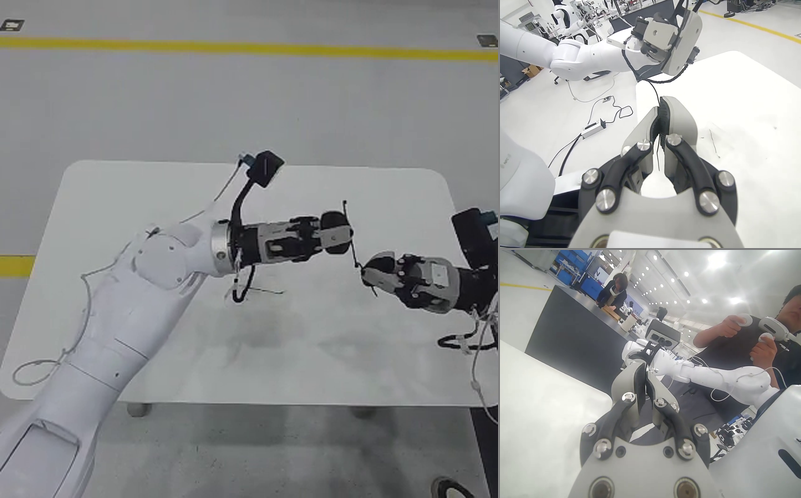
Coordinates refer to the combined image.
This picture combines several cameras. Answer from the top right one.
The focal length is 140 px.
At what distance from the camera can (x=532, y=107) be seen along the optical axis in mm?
2677

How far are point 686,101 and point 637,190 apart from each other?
520 mm

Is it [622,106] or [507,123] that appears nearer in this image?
[622,106]

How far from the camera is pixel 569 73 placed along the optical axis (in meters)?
0.333

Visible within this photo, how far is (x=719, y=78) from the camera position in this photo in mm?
588

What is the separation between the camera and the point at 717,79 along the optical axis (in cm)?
59.1

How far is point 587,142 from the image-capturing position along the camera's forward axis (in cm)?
157.8

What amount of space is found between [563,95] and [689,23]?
3085 mm

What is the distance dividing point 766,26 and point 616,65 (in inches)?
128.14

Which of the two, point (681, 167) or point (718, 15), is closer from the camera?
point (681, 167)

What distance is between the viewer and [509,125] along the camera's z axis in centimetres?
243.6

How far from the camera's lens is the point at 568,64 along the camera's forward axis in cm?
31.3

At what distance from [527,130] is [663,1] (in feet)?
8.746

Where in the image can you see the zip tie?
(656, 93)

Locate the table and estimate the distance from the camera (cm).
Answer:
(757,103), 44.9 cm

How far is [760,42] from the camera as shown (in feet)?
6.261

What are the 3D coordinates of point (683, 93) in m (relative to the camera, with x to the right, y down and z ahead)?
(0.146, -0.139, 0.604)

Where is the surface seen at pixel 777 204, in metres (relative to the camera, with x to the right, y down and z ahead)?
(0.263, 0.169, 0.288)

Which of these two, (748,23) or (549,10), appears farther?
(549,10)
